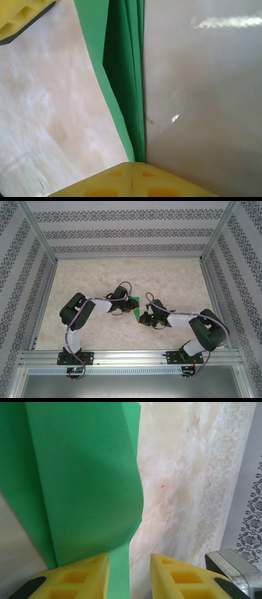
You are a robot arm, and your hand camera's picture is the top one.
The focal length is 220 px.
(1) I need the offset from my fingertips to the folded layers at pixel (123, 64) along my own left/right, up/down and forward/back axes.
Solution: 0.4 centimeters to the left / 4.4 centimeters up / 1.2 centimeters forward.
